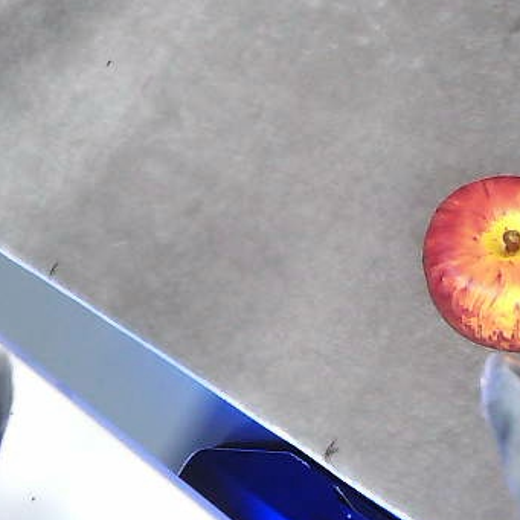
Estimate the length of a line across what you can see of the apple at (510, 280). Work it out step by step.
Real size ≈ 7.3 cm
Edges: (510, 176), (510, 351)
Size in pixels = 351 − 176 = 175 px
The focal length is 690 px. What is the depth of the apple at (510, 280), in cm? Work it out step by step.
Depth = focal length × real size / size in pixels = 690 × 7.3 / 175 = 28.8 cm
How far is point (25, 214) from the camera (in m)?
0.475
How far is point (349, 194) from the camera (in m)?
0.384
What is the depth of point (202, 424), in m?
1.210
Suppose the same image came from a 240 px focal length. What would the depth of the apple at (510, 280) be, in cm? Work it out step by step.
Depth = focal length × real size / size in pixels = 240 × 7.3 / 175 = 10.0 cm
